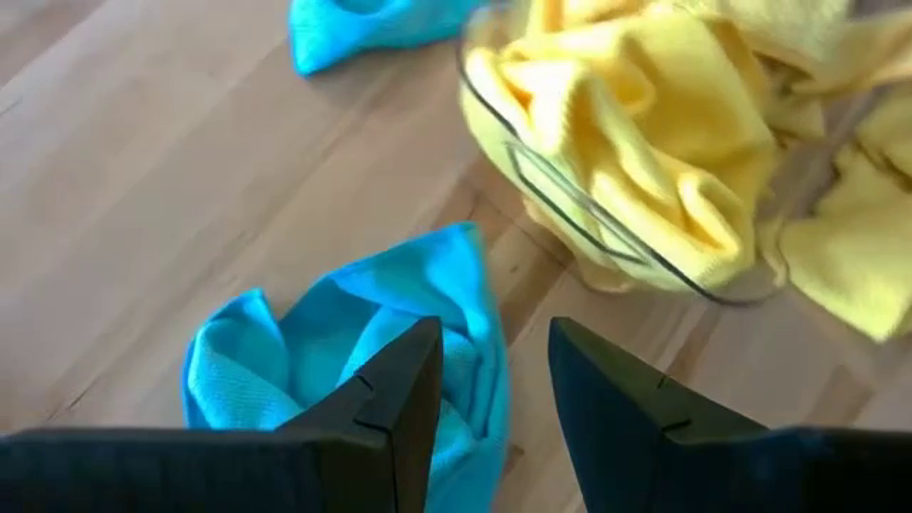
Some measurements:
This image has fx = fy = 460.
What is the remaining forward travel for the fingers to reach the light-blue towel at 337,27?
Around 192 millimeters to go.

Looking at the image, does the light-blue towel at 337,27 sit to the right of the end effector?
no

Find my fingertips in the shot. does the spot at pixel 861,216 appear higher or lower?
In the shot, the spot at pixel 861,216 appears higher than the fingertips.

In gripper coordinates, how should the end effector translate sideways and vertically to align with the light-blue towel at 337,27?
You'd move 80 millimeters to the left and 91 millimeters up.

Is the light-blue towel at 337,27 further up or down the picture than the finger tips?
The light-blue towel at 337,27 is further up in the picture.

